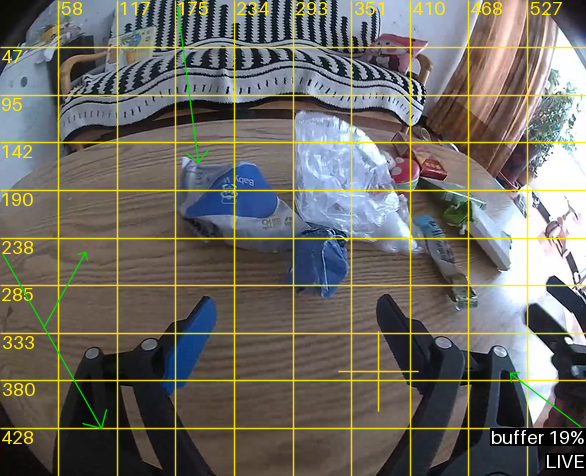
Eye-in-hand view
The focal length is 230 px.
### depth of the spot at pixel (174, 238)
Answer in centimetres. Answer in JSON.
{"answer_cm": 16.3}

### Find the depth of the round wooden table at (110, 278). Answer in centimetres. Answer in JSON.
{"answer_cm": 13.1}

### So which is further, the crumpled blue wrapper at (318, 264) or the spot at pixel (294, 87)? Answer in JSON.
{"answer": "spot at pixel (294, 87)"}

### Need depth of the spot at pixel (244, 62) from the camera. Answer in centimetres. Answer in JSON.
{"answer_cm": 57.0}

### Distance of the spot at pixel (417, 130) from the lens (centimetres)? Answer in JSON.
{"answer_cm": 151.1}

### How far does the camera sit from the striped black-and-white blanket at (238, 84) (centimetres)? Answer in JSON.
{"answer_cm": 60.8}

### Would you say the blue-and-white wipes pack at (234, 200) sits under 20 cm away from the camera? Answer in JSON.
{"answer": true}

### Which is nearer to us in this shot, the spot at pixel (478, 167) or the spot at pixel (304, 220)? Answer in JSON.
{"answer": "spot at pixel (304, 220)"}

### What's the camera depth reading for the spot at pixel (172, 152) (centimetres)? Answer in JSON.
{"answer_cm": 22.8}

